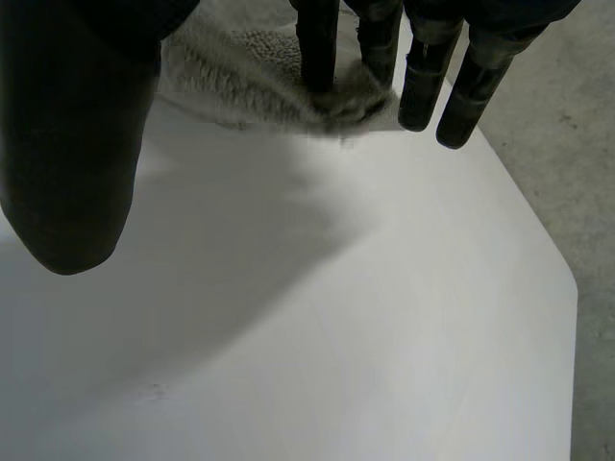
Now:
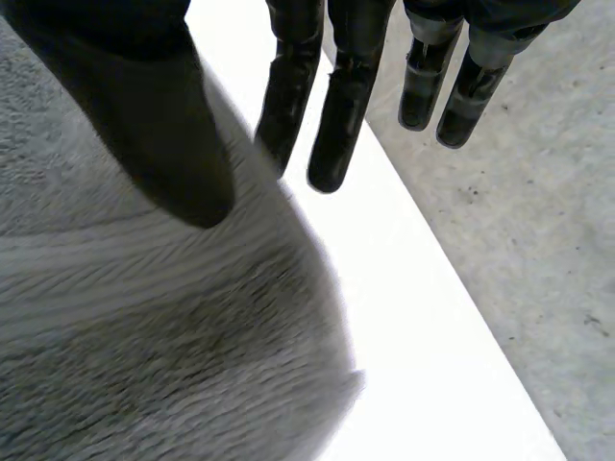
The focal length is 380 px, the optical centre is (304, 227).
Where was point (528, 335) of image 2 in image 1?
[516, 139]
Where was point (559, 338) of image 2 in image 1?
[540, 137]
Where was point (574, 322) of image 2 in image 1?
[551, 122]
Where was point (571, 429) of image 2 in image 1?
[545, 202]
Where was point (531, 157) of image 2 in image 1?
out of view
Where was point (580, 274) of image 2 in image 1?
[559, 82]
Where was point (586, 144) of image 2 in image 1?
out of view
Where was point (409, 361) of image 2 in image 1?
[429, 148]
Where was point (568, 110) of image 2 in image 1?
out of view
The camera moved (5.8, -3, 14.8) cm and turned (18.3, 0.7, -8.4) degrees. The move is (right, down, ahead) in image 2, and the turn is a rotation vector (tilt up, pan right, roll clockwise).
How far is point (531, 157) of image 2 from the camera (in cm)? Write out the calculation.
Match in image 1: out of view, so can't triangulate
Depth ≈ 48.1 cm
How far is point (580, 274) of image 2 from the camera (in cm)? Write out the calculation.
Match in image 1: (559, 82)
Lens distortion: small
Without the rotation = (559, 82) rotated by (-18.3, -0.7, 8.4) degrees = (548, 245)
Parallax in x = 548 - 580 = -32 px
Pixels from centre = 548 - 304 = 244 px
Depth = (focal length * move right - pixels from centre * move ahead) / parallax = (380 * 5.8 - 244 * 14.8) / (-32) = (2204 - 3611.2) / (-32) = -1407.2 / (-32) = 44.0 cm
